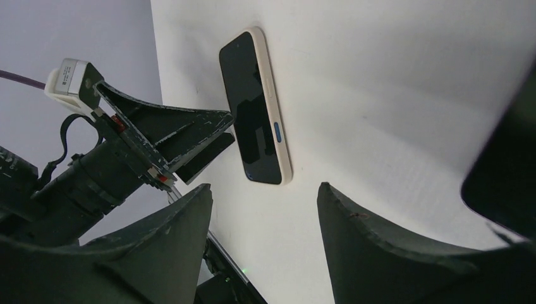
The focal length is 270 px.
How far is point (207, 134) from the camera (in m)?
0.266
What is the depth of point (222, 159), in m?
0.378
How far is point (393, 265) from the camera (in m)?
0.061
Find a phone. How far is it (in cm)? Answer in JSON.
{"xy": [244, 61], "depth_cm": 26.4}
